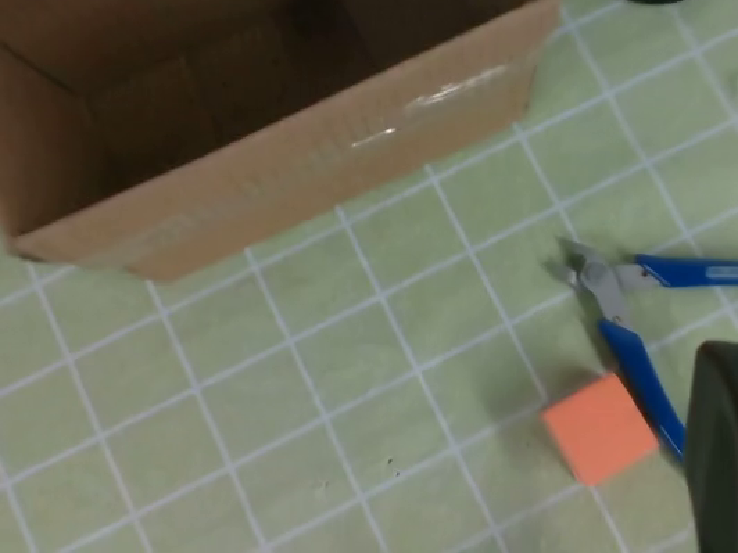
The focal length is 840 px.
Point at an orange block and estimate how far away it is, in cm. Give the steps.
Position in the image: (599, 428)
Endpoints: (577, 393), (623, 470)
Size in the image = sqrt((623 - 577)^2 + (470 - 393)^2) = 90 px
True size ≈ 3.7 cm
Depth = focal length * true size / size in the image = 840 * 3.7 / 90 = 34.5 cm
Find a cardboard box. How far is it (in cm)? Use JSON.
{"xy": [229, 60], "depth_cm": 42.2}
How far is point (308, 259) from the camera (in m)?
0.410
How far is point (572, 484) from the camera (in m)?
0.386
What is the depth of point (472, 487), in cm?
38.7
